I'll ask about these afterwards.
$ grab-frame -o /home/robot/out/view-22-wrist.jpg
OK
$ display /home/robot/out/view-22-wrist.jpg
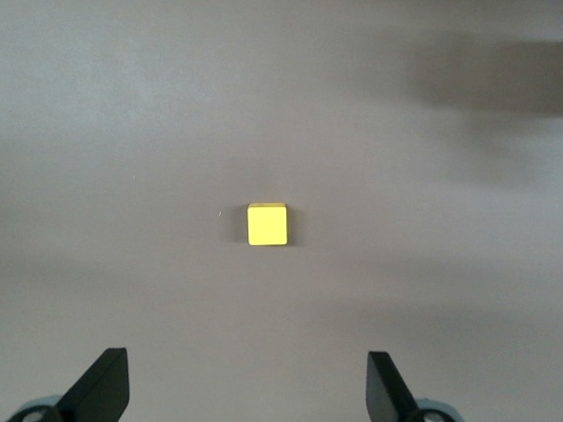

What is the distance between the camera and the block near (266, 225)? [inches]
20.8 inches

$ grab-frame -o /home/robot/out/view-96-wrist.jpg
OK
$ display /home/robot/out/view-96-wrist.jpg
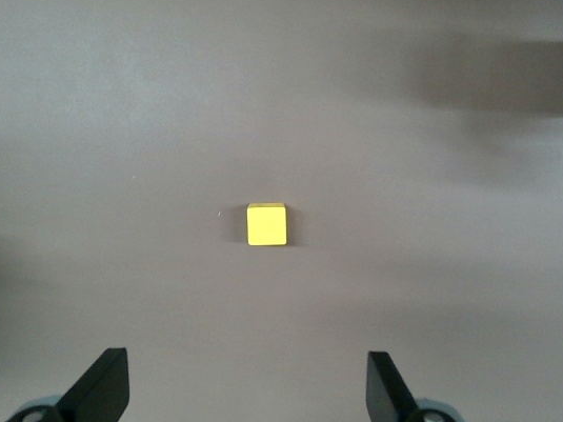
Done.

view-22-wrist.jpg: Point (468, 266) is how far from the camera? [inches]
23.0 inches

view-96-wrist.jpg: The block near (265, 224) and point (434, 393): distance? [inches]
14.6 inches

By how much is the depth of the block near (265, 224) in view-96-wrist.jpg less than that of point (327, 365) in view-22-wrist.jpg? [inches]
3.1 inches

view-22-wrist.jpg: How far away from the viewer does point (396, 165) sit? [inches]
22.2 inches

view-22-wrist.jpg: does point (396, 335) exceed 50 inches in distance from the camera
no

